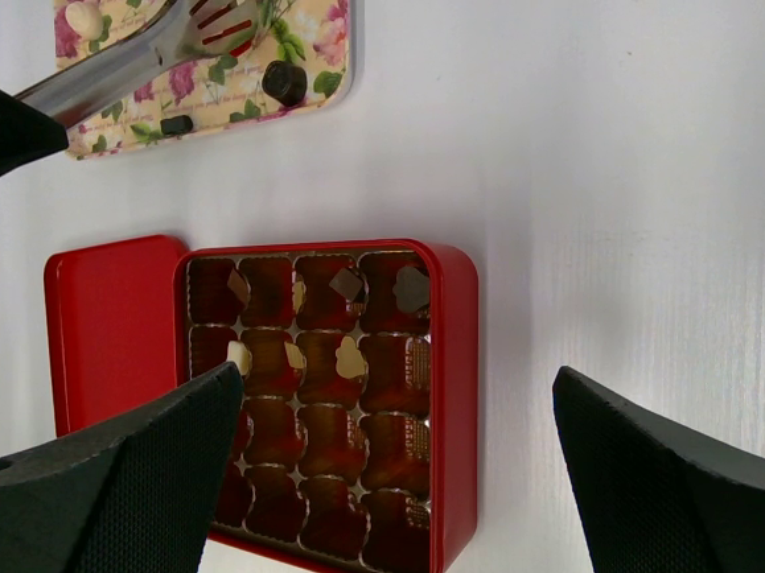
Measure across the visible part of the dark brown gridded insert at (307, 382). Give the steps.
Real size ~ 17.5 cm
Edges: (307, 251), (307, 557)
Size in the image = 557 - 251 = 306 px
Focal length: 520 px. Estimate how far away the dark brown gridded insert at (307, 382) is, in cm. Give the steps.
Depth = focal length * real size / size in the image = 520 * 17.5 / 306 = 29.7 cm
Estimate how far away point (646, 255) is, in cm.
25.5
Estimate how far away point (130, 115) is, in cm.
41.8
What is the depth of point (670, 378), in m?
0.253
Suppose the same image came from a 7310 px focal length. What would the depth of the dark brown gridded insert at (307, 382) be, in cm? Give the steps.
Depth = focal length * real size / size in the image = 7310 * 17.5 / 306 = 418.1 cm
